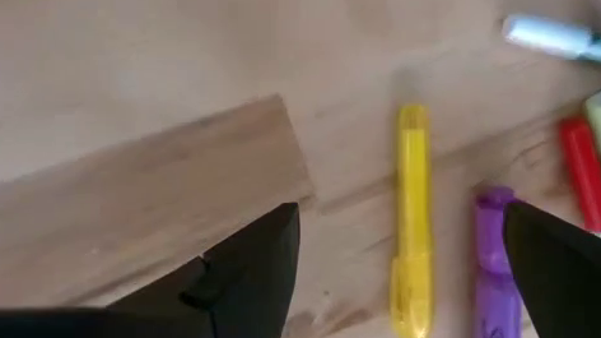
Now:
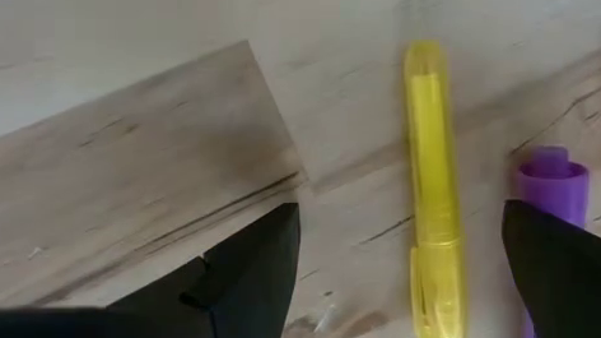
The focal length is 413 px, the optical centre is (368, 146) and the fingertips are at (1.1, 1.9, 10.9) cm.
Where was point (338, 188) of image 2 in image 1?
[339, 211]
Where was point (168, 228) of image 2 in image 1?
[205, 236]
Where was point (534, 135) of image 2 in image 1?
[489, 177]
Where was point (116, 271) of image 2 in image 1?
[158, 269]
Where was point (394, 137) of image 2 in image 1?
[385, 173]
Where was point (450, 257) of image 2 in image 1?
[424, 267]
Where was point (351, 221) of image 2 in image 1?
[347, 237]
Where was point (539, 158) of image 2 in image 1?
[491, 195]
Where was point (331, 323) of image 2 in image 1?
[326, 317]
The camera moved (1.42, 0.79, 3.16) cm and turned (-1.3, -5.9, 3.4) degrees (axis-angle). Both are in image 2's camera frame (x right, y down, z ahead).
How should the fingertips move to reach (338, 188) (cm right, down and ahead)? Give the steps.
Same point in image 1: (339, 211)
Lens distortion: small
Corrected for the turn = (339, 211) rotated by (1.3, 5.9, -3.4) degrees = (385, 202)
Parallax in x = 385 - 338 = 47 px
Pixels from centre = 385 - 368 = 17 px
Depth = (focal length × move right - pixels from centre × move ahead) / parallax = (413 × 1.42 - 17 × 3.16) / 47 = (586.46 - 53.72) / 47 = 532.74 / 47 = 11.3 cm
Right of the camera = (x - centre x) × depth / focal length = (338 - 368) × 11.3 / 413 = -0.8 cm
Down from the camera = (y - centre y) × depth / focal length = (188 - 146) × 11.3 / 413 = 1.1 cm
From the fingertips = (right, down, depth) - fingertips = (-0.8, 1.1, 11.3) - (1.1, 1.9, 10.9) = (-1.9, -0.8, 0.4) cm
Is that point where the fingertips would close? maybe
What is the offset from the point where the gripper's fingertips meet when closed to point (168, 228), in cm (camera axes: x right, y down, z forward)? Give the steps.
Same point in image 1: (205, 236)
Lens distortion: small
Corrected for the turn = (205, 236) rotated by (1.3, 5.9, -3.4) degrees = (258, 231)
Parallax in x = 258 - 168 = 90 px
Pixels from centre = 258 - 368 = -110 px
Depth = (focal length × move right - pixels from centre × move ahead) / parallax = (413 × 1.42 - (-110) × 3.16) / 90 = (586.46 - (-347.6)) / 90 = 934.06 / 90 = 10.4 cm
Right of the camera = (x - centre x) × depth / focal length = (168 - 368) × 10.4 / 413 = -5.0 cm
Down from the camera = (y - centre y) × depth / focal length = (228 - 146) × 10.4 / 413 = 2.1 cm
From the fingertips = (right, down, depth) - fingertips = (-5.0, 2.1, 10.4) - (1.1, 1.9, 10.9) = (-6.1, 0.2, -0.5) cm
Is that point where the fingertips would close? no
